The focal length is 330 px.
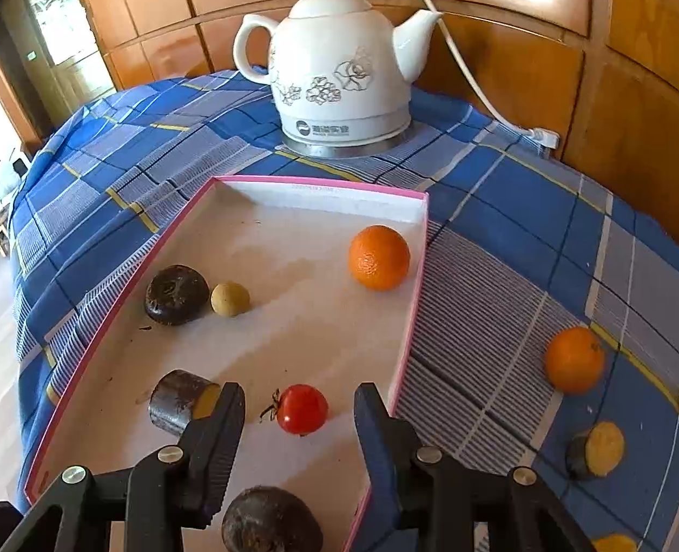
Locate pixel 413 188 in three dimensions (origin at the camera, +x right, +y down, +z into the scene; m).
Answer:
(0.067, -0.079, 0.287)

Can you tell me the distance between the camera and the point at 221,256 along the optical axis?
24.9cm

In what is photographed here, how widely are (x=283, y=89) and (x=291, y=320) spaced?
9.23 inches

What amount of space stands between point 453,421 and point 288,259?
15.7 centimetres

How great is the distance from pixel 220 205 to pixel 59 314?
186 mm

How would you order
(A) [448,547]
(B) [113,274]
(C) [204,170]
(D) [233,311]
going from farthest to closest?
1. (C) [204,170]
2. (B) [113,274]
3. (D) [233,311]
4. (A) [448,547]

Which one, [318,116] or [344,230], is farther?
[318,116]

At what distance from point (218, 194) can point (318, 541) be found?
0.274 metres

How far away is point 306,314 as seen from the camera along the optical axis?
8.25 inches

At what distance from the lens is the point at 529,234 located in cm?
24.9

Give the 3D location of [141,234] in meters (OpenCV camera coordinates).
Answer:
(-0.192, -0.044, 0.283)

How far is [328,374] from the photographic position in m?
0.183

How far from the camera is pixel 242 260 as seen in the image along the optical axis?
245mm

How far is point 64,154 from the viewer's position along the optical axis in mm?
527

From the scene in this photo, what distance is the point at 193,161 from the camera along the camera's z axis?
34.8 cm

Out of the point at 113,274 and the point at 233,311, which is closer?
the point at 233,311

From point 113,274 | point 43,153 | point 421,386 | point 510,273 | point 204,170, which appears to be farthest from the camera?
point 43,153

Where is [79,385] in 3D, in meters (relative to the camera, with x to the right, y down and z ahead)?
(-0.168, 0.069, 0.159)

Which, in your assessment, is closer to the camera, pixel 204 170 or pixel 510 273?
pixel 510 273

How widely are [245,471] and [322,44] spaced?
0.332 meters

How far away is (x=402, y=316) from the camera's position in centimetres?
20.1

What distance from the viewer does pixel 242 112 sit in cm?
41.0

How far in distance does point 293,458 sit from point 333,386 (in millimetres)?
46
